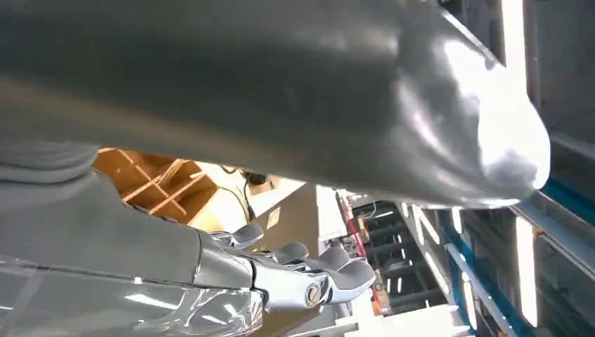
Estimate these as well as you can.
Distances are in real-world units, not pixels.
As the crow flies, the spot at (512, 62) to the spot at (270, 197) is 2.55 m.
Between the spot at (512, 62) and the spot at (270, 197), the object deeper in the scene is the spot at (512, 62).
